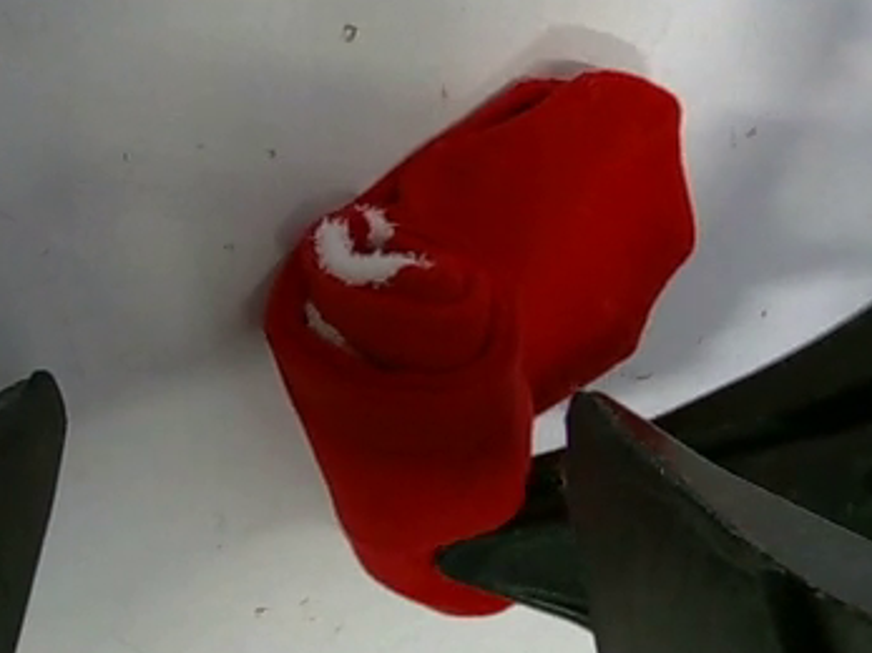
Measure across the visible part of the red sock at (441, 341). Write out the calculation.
True size ≈ 9.5 cm
Edges: (345, 526), (582, 75)
Size in the image = √((582 − 345)² + (526 − 75)²) = 509 px
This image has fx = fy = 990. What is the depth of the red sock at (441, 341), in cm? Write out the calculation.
Distance from the camera = focal length × true size ÷ size in the image = 990 × 9.5 ÷ 509 = 18.5 cm
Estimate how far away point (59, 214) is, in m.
0.145
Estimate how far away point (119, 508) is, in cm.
17.8
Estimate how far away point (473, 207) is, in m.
0.176
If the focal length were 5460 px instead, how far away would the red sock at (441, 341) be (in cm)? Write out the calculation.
Distance from the camera = focal length × true size ÷ size in the image = 5460 × 9.5 ÷ 509 = 101.9 cm
